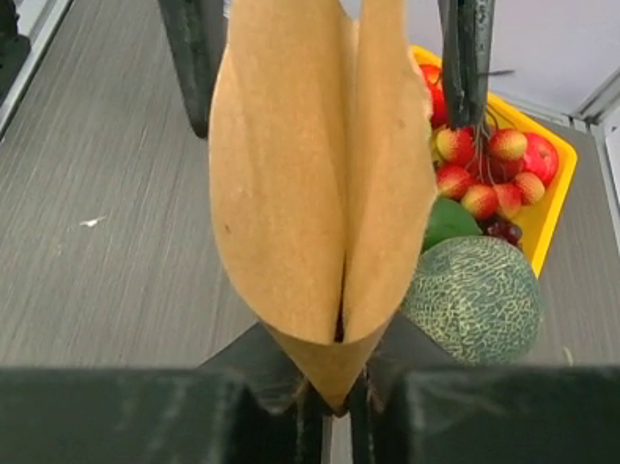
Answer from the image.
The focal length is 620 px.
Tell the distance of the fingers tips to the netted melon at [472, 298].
approximately 348 millimetres
